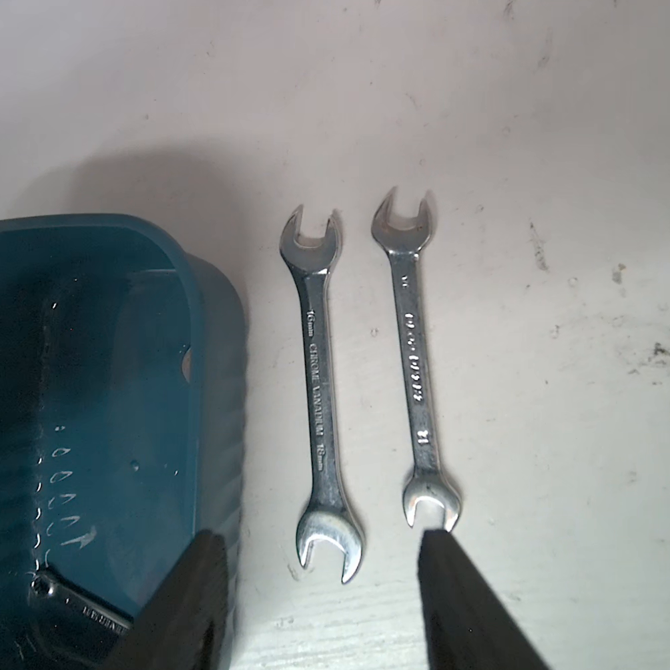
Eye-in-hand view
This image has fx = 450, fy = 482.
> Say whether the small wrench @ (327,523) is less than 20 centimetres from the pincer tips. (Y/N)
Y
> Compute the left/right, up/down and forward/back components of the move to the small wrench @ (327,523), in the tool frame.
0.5 centimetres to the right; 10.5 centimetres down; 9.0 centimetres forward
